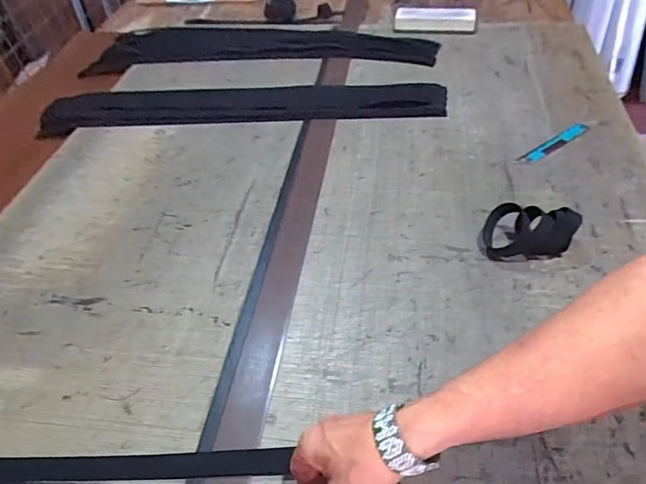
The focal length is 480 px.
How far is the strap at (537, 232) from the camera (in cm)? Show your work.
Edge pixels: (480, 232), (577, 231)
True size ≈ 12.8 cm
Size in pixels = √((577 − 480)² + (232 − 231)²) = 97 px
Distance = focal length × true size / size in pixels = 480 × 12.8 / 97 = 63.3 cm
